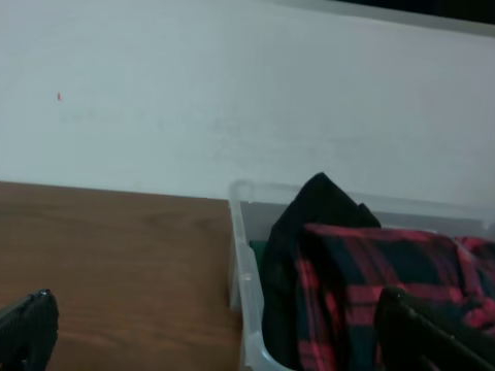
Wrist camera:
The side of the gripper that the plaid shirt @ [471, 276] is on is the right.
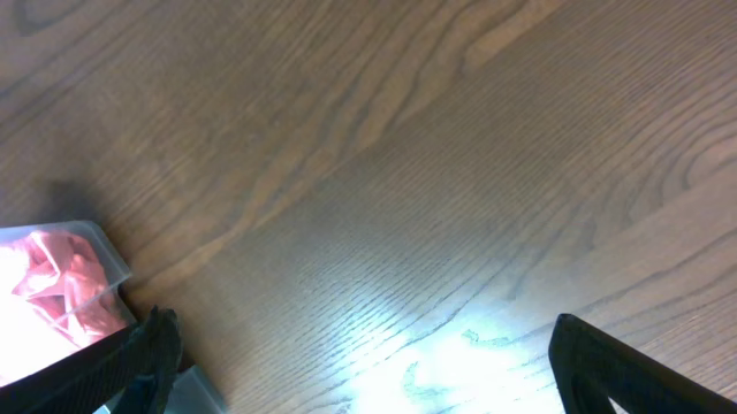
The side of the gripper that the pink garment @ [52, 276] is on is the left.
